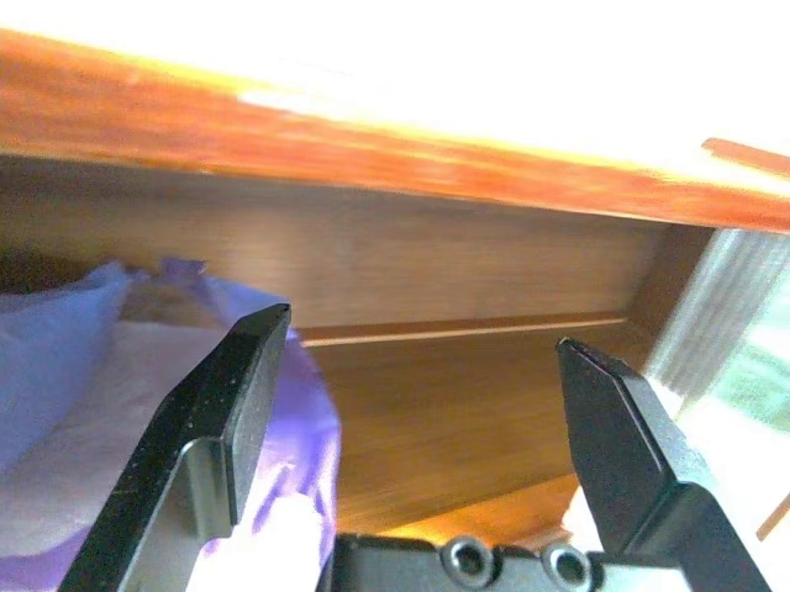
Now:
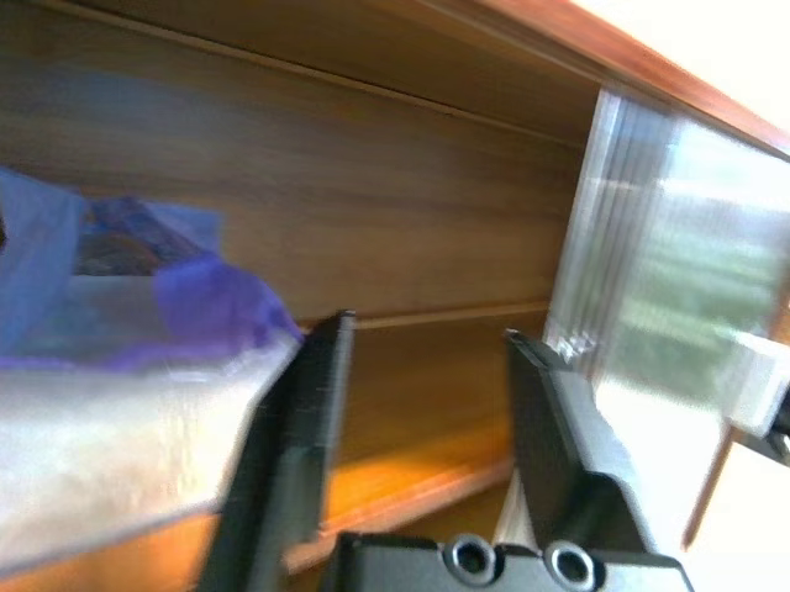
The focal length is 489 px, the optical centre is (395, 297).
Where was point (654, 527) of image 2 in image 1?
on the gripper
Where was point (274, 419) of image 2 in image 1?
on the gripper
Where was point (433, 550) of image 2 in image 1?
on the gripper
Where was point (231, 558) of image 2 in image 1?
on the gripper
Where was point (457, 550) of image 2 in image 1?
on the gripper
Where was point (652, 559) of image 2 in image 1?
on the gripper
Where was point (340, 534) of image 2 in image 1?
on the gripper
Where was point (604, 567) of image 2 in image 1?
on the gripper
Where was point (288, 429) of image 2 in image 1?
on the gripper
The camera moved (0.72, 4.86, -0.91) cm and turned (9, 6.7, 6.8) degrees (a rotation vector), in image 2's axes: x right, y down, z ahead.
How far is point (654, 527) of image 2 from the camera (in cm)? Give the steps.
Same point in image 1: it moves with the camera, so can't triangulate
Depth by eye: about 6.8 cm
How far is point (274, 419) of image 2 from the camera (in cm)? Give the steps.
Same point in image 1: it moves with the camera, so can't triangulate
Depth by eye: about 7.5 cm
